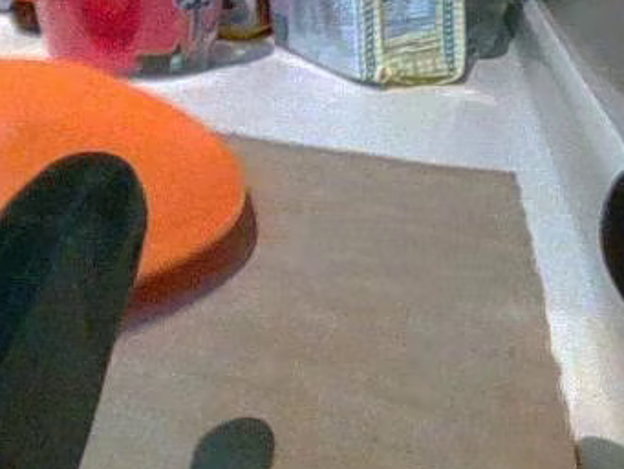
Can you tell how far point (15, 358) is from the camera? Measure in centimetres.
6.5 centimetres.
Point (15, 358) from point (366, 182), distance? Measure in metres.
0.244 metres.
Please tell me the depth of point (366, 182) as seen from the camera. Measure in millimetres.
303 millimetres.
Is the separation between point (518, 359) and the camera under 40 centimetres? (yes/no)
Yes.
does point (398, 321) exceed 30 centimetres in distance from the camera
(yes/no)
No.
